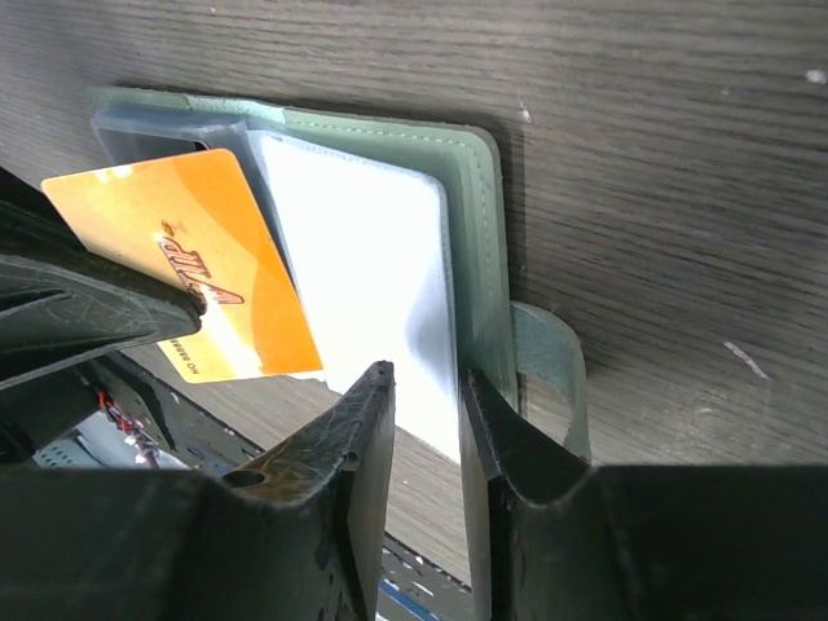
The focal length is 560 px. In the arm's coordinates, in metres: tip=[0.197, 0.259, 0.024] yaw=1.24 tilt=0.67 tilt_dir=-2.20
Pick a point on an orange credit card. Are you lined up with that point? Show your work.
Orange credit card: pixel (164, 214)
Where the gripper would land if it went straight down: (432, 369)
Error right in the image ≈ -0.075 m
Error up in the image ≈ 0.031 m
Image right, in the arm's axes = (cos(yaw), sin(yaw)) = (cos(1.24), sin(1.24)) = (0.325, 0.946)
Image up, in the arm's axes = (-sin(yaw), cos(yaw)) = (-0.946, 0.325)
Move = error right × image right + error up × image up = -0.075 × (0.325, 0.946) + 0.031 × (-0.946, 0.325) = (-0.054, -0.061) m
Target = tip + move = (0.197, 0.259) + (-0.054, -0.061) = (0.143, 0.198) m
Distance to move = √((-0.054)² + (-0.061)²) = 0.081 m
Lined up (within 0.02 m)? 0.081 ≥ 0.02, so no
